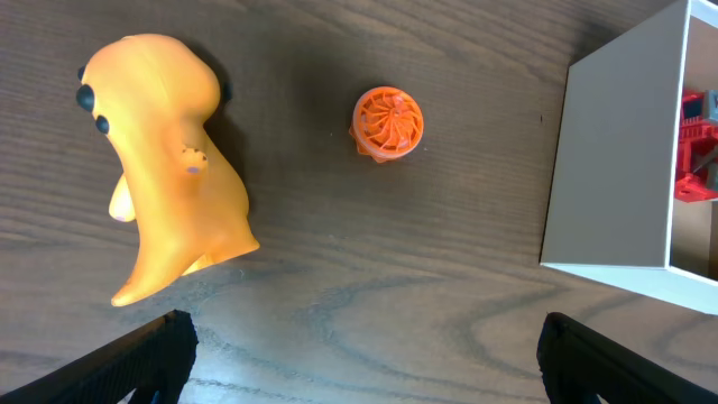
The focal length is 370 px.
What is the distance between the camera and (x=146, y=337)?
8.1 cm

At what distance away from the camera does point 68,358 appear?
0.700 feet

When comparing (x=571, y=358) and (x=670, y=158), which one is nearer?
(x=571, y=358)

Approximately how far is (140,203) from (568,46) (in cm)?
37.3

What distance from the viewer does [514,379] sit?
0.281 meters

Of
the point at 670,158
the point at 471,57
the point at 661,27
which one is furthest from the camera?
the point at 471,57

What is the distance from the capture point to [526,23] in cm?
33.0

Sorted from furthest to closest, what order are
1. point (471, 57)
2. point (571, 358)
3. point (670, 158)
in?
point (471, 57) → point (670, 158) → point (571, 358)

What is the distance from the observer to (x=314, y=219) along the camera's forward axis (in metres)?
0.260

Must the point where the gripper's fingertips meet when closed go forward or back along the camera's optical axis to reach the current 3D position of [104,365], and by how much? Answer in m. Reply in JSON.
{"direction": "back", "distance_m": 0.027}

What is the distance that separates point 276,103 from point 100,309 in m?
0.174

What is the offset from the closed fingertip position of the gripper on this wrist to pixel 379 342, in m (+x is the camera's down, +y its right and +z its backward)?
(0.066, 0.014, -0.165)

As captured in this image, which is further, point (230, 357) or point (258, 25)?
point (258, 25)

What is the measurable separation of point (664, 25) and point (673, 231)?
0.646 ft

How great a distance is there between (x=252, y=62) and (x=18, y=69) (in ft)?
0.466

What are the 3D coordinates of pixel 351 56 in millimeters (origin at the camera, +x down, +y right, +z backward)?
(-114, -8, -283)

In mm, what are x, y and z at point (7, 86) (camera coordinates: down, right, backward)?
(-72, -219, -223)

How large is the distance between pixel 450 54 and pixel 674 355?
0.332m

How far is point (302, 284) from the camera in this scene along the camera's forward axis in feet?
0.828

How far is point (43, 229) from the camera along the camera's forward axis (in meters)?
0.218

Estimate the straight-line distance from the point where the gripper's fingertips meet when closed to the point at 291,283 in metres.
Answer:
0.164

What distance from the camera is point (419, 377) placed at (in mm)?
264

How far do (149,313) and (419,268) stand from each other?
18.3cm

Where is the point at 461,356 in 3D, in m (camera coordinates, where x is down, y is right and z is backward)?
(0.116, 0.075, -0.274)

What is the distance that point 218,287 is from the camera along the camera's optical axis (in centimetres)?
23.9

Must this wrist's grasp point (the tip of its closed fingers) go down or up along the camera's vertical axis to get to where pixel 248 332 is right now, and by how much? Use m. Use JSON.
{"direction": "down", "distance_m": 0.052}
